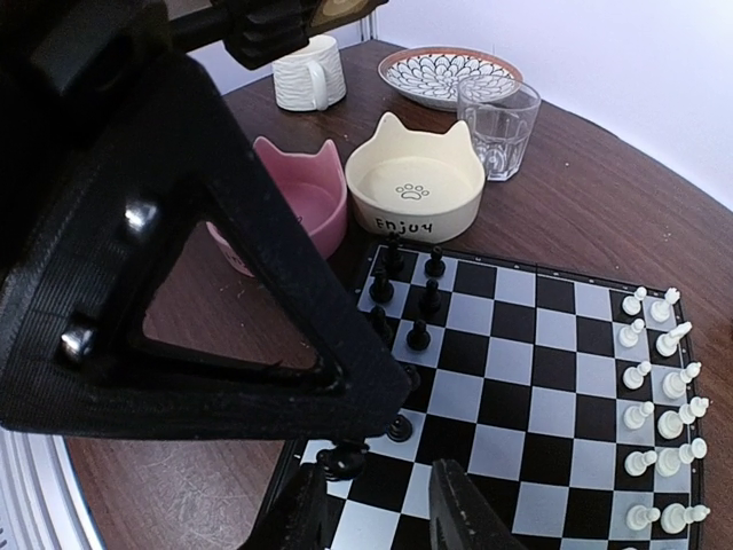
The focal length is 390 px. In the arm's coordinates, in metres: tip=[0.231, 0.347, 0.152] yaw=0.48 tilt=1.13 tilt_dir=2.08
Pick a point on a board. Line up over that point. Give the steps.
Board: pixel (522, 398)
Spot straight below the gripper: (392, 517)
Error right in the picture ≈ 0.084 m
Error up in the picture ≈ 0.069 m
Picture right, in the arm's axes = (cos(yaw), sin(yaw)) = (cos(0.48), sin(0.48)) = (0.887, 0.462)
Picture up, in the arm's axes = (-sin(yaw), cos(yaw)) = (-0.462, 0.887)
Move = error right · picture right + error up · picture up = 0.084 · (0.887, 0.462) + 0.069 · (-0.462, 0.887) = (0.043, 0.100) m
New position = tip + move = (0.231, 0.347) + (0.043, 0.100) = (0.274, 0.447) m
Length of the move = √(0.043² + 0.100²) = 0.109 m
Lined up before moving (within 0.02 m)? 0.109 ≥ 0.02, so no
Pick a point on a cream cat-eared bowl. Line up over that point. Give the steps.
Cream cat-eared bowl: pixel (416, 182)
Spot straight below the gripper: (392, 517)
Error right in the picture ≈ 0.033 m
Error up in the picture ≈ 0.292 m
Picture right, in the arm's axes = (cos(yaw), sin(yaw)) = (cos(0.48), sin(0.48)) = (0.887, 0.462)
Picture up, in the arm's axes = (-sin(yaw), cos(yaw)) = (-0.462, 0.887)
Move = error right · picture right + error up · picture up = 0.033 · (0.887, 0.462) + 0.292 · (-0.462, 0.887) = (-0.106, 0.274) m
New position = tip + move = (0.231, 0.347) + (-0.106, 0.274) = (0.125, 0.621) m
Length of the move = √((-0.106)² + 0.274²) = 0.294 m
Lined up before moving (within 0.02 m)? 0.294 ≥ 0.02, so no
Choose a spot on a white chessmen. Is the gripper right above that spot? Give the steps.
White chessmen: pixel (660, 308)
Spot straight below the gripper: (392, 517)
Error right in the picture ≈ 0.218 m
Error up in the picture ≈ 0.121 m
Picture right, in the arm's axes = (cos(yaw), sin(yaw)) = (cos(0.48), sin(0.48)) = (0.887, 0.462)
Picture up, in the arm's axes = (-sin(yaw), cos(yaw)) = (-0.462, 0.887)
Move = error right · picture right + error up · picture up = 0.218 · (0.887, 0.462) + 0.121 · (-0.462, 0.887) = (0.137, 0.208) m
New position = tip + move = (0.231, 0.347) + (0.137, 0.208) = (0.368, 0.555) m
Length of the move = √(0.137² + 0.208²) = 0.249 m
Lined up (within 0.02 m)? 0.249 ≥ 0.02, so no
